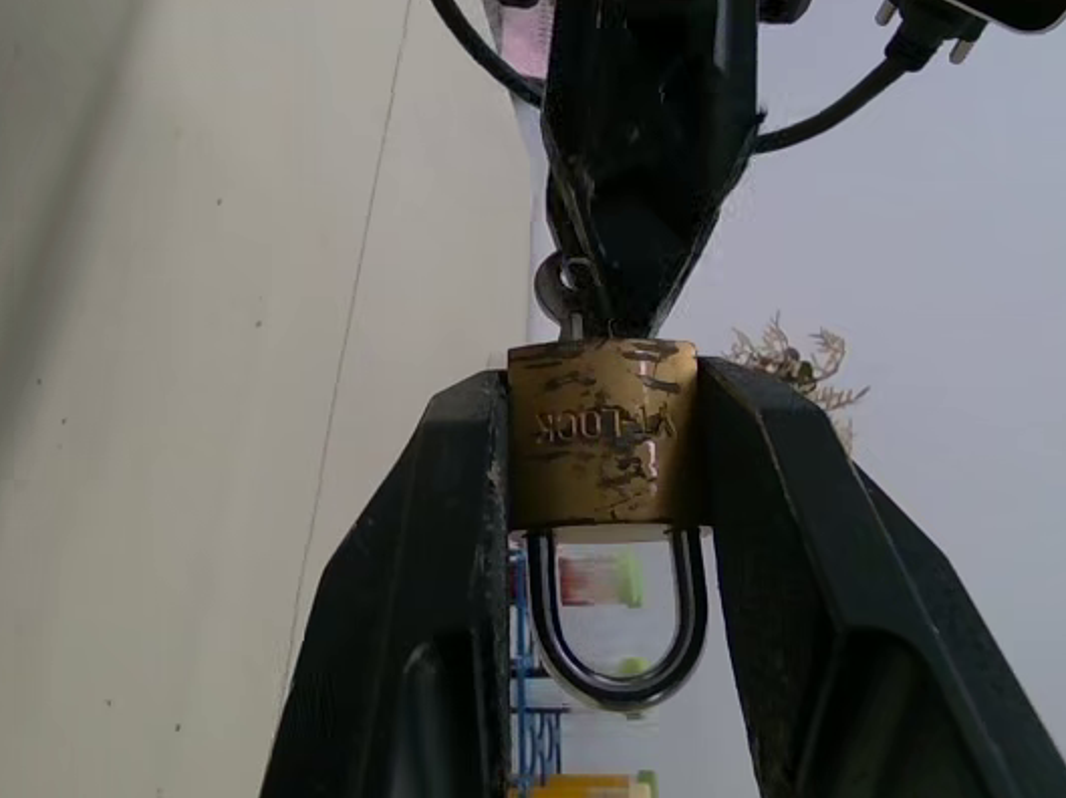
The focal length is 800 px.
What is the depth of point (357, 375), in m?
0.403
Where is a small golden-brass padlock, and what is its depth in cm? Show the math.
Position in the image: (603, 444)
Edges: (603, 341), (606, 522)
Size in the image = sqrt((606 - 603)**2 + (522 - 341)**2) = 181 px
Actual size ~ 2.1 cm
Depth = focal length * actual size / size in the image = 800 * 2.1 / 181 = 9.3 cm
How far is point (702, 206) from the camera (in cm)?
9.9
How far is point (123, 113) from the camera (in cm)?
23.8
